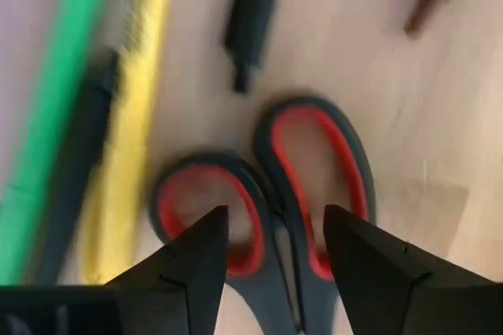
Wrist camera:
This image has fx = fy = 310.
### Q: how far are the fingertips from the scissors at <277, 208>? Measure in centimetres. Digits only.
0.6

